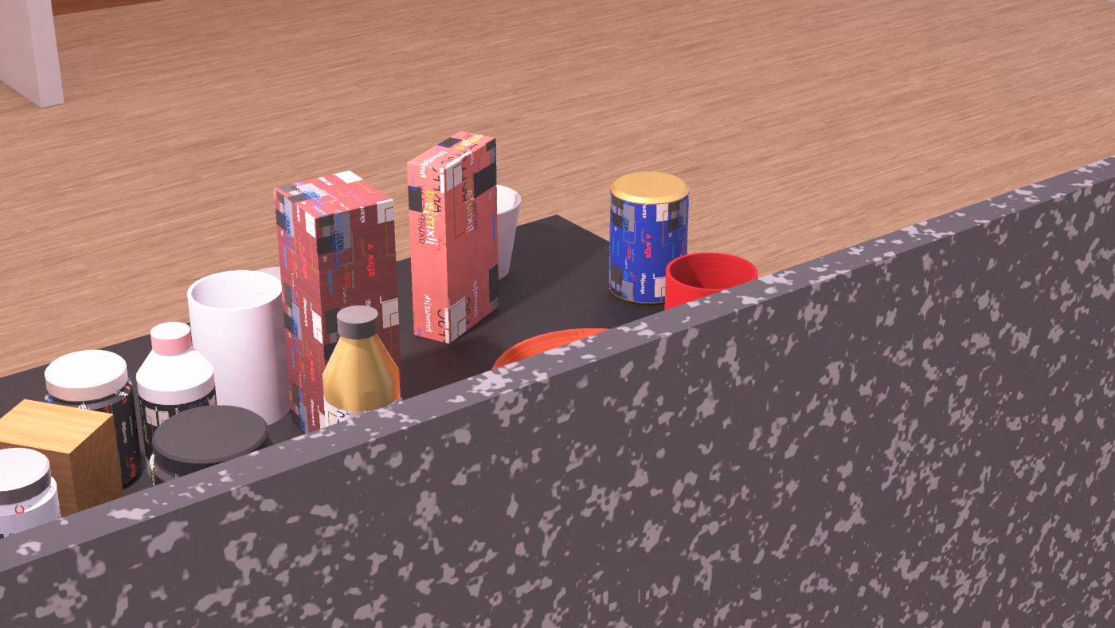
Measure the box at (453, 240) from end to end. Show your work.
Actual size: about 18.3 cm
Edge pixels: (451, 136), (455, 339)
Size in pixels = sqrt((455 - 451)^2 + (339 - 136)^2) = 203 px
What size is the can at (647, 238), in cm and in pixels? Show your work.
Actual size: about 12.6 cm
Edge pixels: (647, 304), (649, 171)
Size in pixels = sqrt((649 - 647)^2 + (304 - 171)^2) = 133 px
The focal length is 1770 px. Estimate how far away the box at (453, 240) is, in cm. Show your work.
Depth = focal length * actual size / size in pixels = 1770 * 18.3 / 203 = 159.6 cm
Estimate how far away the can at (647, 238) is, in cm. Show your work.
Depth = focal length * actual size / size in pixels = 1770 * 12.6 / 133 = 167.7 cm
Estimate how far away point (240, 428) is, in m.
1.278
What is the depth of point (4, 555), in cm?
62.1
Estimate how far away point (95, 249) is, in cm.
346.1
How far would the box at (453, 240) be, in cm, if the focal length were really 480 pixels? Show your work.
Depth = focal length * actual size / size in pixels = 480 * 18.3 / 203 = 43.3 cm
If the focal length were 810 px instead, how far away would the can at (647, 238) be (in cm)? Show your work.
Depth = focal length * actual size / size in pixels = 810 * 12.6 / 133 = 76.7 cm
